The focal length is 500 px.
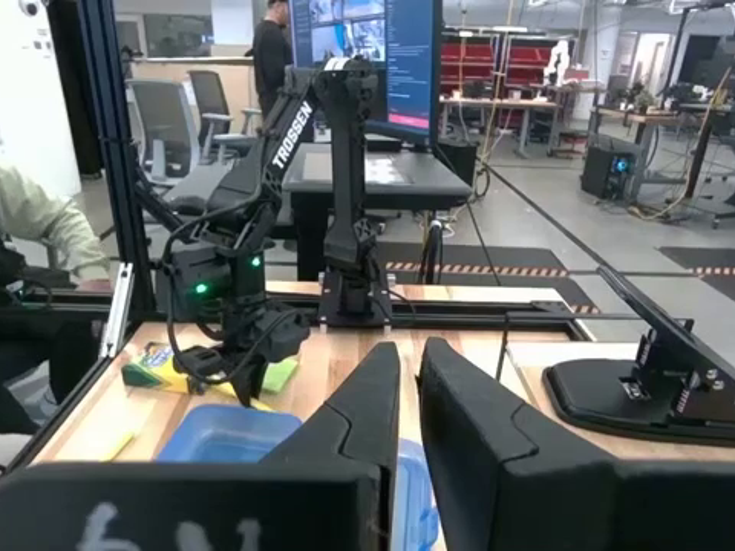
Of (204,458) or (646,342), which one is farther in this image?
(204,458)

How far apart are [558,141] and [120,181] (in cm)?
478.6

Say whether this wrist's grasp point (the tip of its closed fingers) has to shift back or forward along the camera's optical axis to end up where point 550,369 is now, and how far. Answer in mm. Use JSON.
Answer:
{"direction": "forward", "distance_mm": 367}

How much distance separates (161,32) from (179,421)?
4446 millimetres

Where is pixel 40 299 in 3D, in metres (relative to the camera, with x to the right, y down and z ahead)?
(-0.567, 0.041, 0.846)

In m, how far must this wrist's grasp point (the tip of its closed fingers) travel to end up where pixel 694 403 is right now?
0.394

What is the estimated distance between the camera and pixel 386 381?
0.084m

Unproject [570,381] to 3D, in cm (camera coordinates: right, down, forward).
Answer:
(18.3, 9.7, 45.3)

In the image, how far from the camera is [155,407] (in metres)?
0.634

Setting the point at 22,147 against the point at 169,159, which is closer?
the point at 169,159

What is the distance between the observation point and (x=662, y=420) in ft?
1.332

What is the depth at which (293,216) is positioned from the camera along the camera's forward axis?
3.710 feet

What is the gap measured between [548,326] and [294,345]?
0.470m

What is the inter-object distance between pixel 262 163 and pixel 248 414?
0.306 meters

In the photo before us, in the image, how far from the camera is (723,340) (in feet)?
7.450

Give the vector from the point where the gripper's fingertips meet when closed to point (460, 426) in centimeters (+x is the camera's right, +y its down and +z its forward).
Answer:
(0.6, 0.4, -3.2)

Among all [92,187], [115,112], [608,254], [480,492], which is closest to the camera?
[480,492]

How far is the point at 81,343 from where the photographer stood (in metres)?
0.862

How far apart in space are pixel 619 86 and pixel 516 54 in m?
0.899

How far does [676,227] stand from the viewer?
12.298 feet

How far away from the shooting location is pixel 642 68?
13.278 feet

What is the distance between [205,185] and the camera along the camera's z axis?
51.35 inches

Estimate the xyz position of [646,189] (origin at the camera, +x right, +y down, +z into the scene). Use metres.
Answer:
(2.303, -0.714, 4.133)

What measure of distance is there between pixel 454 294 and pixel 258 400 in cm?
43.8

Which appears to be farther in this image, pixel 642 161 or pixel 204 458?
pixel 642 161

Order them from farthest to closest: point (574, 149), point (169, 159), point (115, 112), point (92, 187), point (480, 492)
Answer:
point (574, 149)
point (92, 187)
point (169, 159)
point (115, 112)
point (480, 492)

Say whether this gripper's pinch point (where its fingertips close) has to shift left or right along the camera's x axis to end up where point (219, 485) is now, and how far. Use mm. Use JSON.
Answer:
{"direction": "left", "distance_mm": 19}
